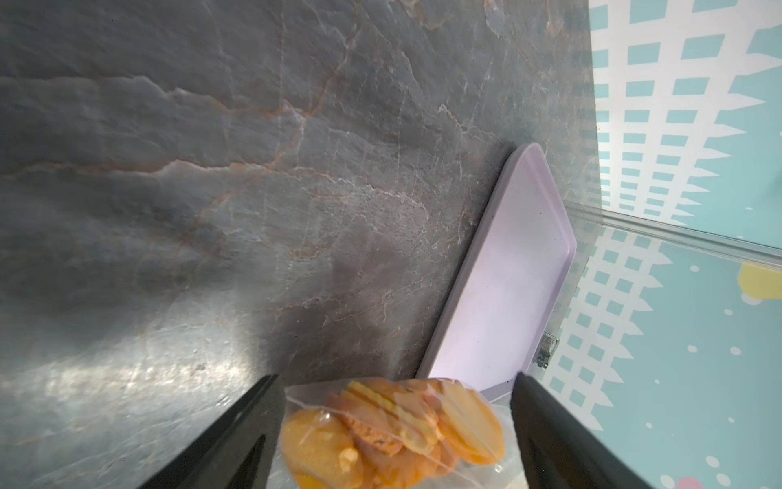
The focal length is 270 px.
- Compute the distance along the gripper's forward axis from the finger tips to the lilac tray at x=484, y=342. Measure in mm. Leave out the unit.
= 182
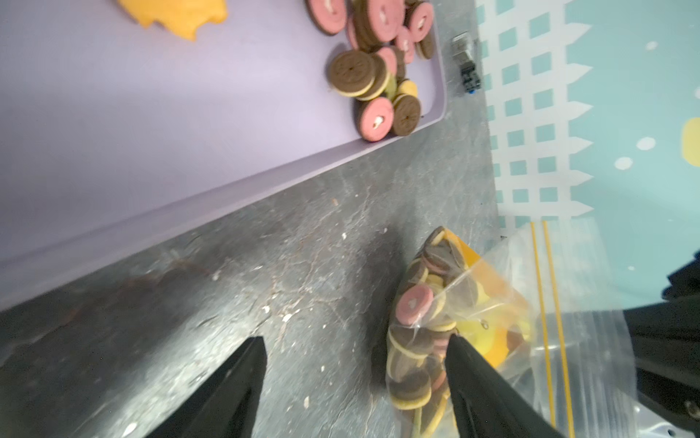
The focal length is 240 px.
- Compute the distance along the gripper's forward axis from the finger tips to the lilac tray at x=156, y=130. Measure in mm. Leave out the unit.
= 39
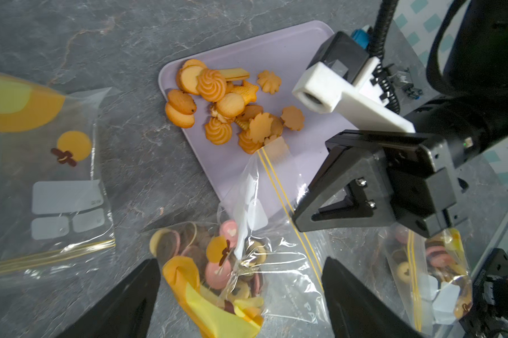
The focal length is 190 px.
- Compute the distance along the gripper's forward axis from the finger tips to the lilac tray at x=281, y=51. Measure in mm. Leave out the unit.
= 355
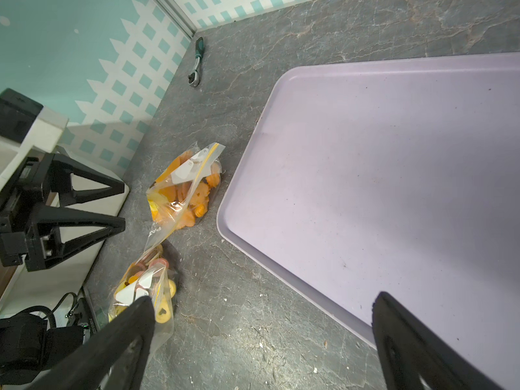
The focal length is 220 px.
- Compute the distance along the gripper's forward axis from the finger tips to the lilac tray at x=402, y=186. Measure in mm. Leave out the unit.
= 138
